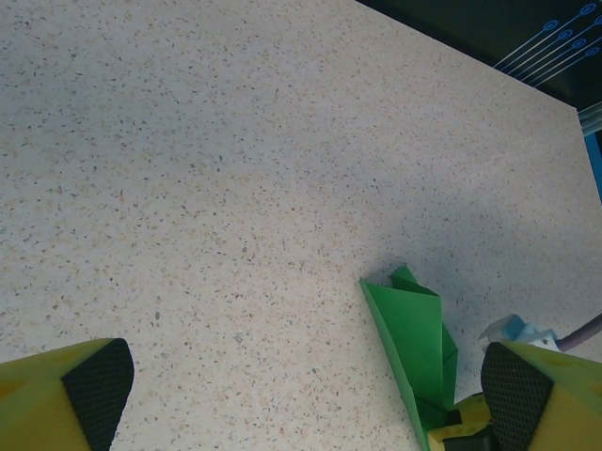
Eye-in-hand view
The actual distance between the spot at column 454, row 333 and the spot at column 174, row 380 is close to 0.29 m.
Out of the spot at column 7, row 162 and the spot at column 599, row 179, closest to the camera is the spot at column 7, row 162.
The spot at column 581, row 150 sits 0.66 m from the camera.
In camera coordinates, the spot at column 174, row 380 has a depth of 0.26 m.
Measured from the camera, the spot at column 210, row 308 is 0.28 m away.
The spot at column 454, row 333 appears at a camera distance of 0.39 m.
The spot at column 414, row 307 sits 0.31 m from the camera.
